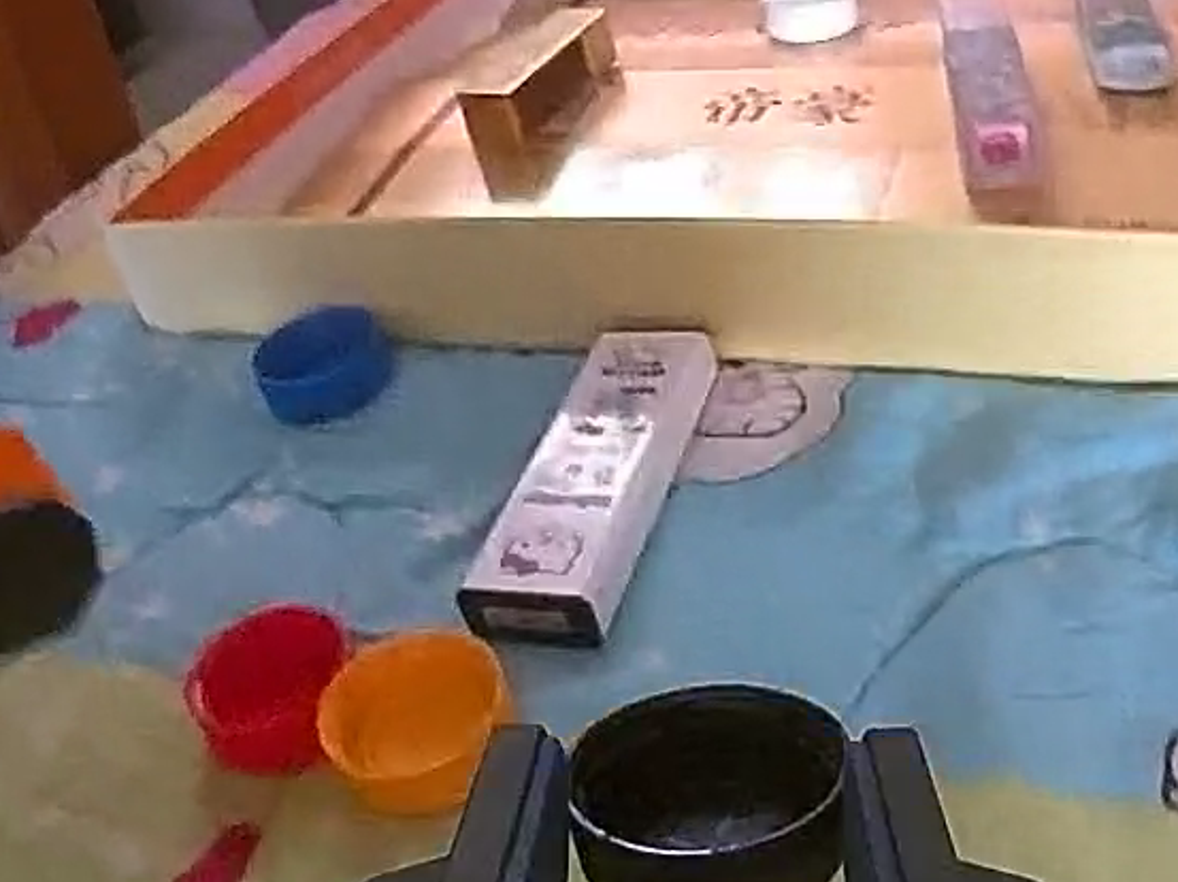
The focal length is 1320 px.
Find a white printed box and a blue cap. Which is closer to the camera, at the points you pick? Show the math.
White printed box: at (586, 516), depth: about 22.6 cm
Blue cap: at (326, 367), depth: about 29.5 cm
Compare the depths: 22.6 < 29.5
Closer to the camera: white printed box
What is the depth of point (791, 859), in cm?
11.8
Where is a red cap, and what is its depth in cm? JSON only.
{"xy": [267, 687], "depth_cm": 21.3}
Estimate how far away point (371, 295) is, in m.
0.295
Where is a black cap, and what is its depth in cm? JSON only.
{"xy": [710, 831], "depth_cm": 12.7}
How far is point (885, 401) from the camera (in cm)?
25.2
